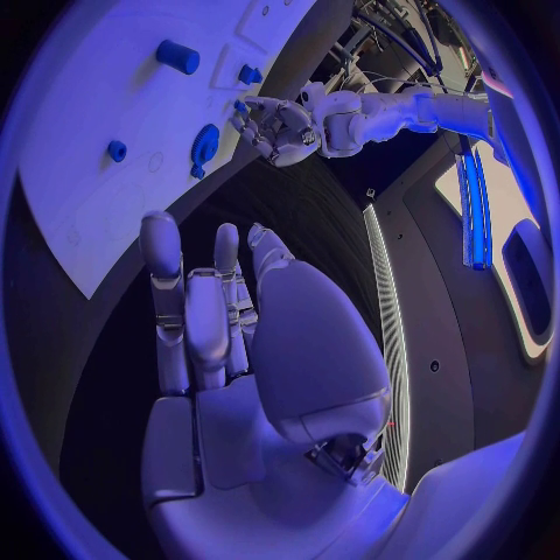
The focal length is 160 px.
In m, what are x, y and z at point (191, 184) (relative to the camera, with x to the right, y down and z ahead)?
(-0.164, -0.148, 0.260)

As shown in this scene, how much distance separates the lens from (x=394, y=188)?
2294mm

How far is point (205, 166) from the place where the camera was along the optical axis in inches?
10.55

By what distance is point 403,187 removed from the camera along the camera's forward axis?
6.983ft

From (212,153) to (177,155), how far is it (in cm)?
6.8

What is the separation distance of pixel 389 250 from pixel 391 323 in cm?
97.5

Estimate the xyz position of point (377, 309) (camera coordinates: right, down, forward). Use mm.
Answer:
(1328, 318, 1786)

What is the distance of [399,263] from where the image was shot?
1846 mm

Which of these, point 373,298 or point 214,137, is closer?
point 214,137

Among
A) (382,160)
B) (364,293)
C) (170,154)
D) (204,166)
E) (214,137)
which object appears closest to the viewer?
(170,154)

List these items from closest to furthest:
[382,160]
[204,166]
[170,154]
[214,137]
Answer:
[170,154], [214,137], [204,166], [382,160]

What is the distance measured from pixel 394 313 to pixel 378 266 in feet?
2.332

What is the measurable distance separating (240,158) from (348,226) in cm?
186.7

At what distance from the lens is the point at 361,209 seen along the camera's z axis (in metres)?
2.898

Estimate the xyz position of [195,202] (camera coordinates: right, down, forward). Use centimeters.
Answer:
(-19.5, -15.0, 33.5)

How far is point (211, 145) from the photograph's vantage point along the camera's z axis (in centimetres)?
20.9

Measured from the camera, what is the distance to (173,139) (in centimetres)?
14.5

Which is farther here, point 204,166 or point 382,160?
point 382,160

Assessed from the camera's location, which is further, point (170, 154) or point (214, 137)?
point (214, 137)

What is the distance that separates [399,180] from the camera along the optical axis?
2.242m

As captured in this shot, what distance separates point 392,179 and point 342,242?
214.0cm

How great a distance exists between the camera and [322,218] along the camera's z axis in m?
1.512

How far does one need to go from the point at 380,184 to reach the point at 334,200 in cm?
155.0
